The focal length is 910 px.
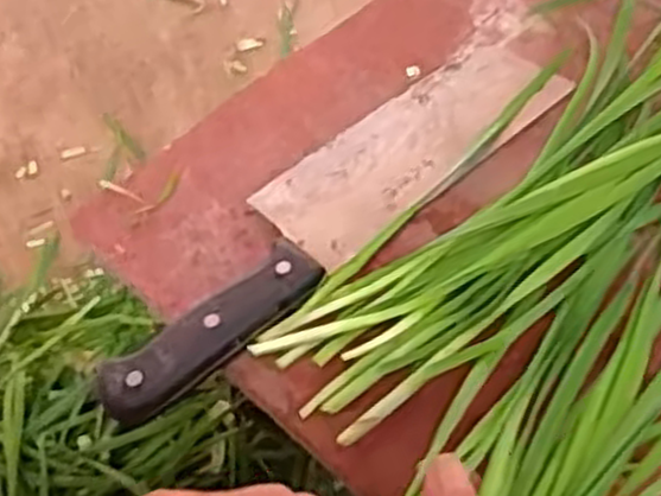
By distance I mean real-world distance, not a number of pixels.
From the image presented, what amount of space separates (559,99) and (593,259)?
12.7 centimetres

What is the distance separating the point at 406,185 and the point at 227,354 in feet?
0.424

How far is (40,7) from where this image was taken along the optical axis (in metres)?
1.144

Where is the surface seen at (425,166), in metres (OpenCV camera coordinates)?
(0.049, -0.042, 0.472)

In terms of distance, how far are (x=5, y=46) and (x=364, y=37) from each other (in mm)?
708

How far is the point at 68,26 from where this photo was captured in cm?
111.7

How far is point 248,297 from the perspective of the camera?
0.420 meters

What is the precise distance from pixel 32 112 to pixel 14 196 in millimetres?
125

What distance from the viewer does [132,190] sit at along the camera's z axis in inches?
19.58

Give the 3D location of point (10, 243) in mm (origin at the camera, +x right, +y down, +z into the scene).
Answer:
(-327, -4, 939)

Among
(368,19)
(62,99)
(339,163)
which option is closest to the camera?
(339,163)

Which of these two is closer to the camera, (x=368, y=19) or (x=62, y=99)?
(x=368, y=19)

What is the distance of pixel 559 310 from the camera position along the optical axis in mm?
391

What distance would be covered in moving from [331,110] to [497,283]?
0.519 ft

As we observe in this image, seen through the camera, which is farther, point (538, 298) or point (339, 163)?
point (339, 163)

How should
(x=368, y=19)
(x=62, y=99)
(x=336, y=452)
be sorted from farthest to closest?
(x=62, y=99) > (x=368, y=19) > (x=336, y=452)

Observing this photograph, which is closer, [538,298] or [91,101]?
[538,298]

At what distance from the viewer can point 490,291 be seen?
1.326 ft

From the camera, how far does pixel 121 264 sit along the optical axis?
467 millimetres

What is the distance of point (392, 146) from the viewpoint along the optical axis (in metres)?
0.487

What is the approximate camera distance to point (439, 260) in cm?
41.8

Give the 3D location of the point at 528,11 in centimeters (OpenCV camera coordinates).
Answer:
(12.1, -14.4, 55.4)

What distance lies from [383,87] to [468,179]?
0.088m
